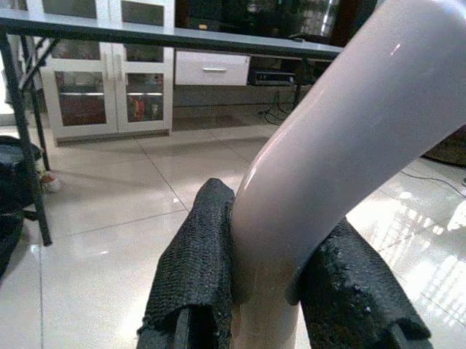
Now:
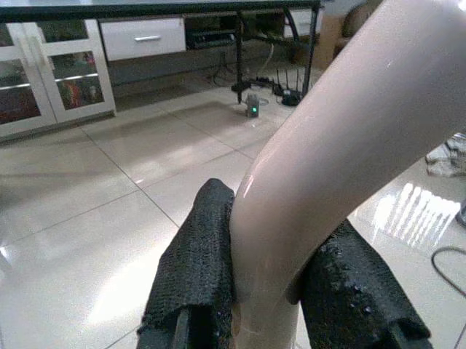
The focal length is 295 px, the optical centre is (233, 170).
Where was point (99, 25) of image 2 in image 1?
[175, 52]
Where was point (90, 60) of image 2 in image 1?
[159, 81]
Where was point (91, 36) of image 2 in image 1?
[166, 61]
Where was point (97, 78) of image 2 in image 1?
[162, 98]
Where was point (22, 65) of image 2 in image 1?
[102, 78]
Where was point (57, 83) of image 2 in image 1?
[126, 97]
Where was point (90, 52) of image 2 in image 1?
[161, 74]
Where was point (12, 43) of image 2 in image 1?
[99, 58]
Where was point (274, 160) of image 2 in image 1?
moved
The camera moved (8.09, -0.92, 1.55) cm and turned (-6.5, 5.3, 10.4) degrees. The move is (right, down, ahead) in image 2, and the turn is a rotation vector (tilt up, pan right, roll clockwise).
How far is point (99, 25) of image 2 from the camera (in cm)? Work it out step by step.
In image 1: (175, 52)
Lens distortion: small
Without the rotation = (175, 52) rotated by (6.5, -5.3, -10.4) degrees = (117, 24)
Parallax in x = 117 - 99 = 18 px
Pixels from centre = 117 - 233 = -116 px
Depth = (focal length · move right - pixels from centre · move ahead) / parallax = (295 · 8.09 - (-116) · 1.55) / 18 = (2386.55 - (-179.8)) / 18 = 2566.35 / 18 = 142.6 cm
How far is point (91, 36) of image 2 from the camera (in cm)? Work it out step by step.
In image 1: (166, 61)
Lens distortion: small
Without the rotation = (166, 61) rotated by (6.5, -5.3, -10.4) degrees = (109, 35)
Parallax in x = 109 - 91 = 18 px
Pixels from centre = 109 - 233 = -124 px
Depth = (focal length · move right - pixels from centre · move ahead) / parallax = (295 · 8.09 - (-124) · 1.55) / 18 = (2386.55 - (-192.2)) / 18 = 2578.75 / 18 = 143.3 cm
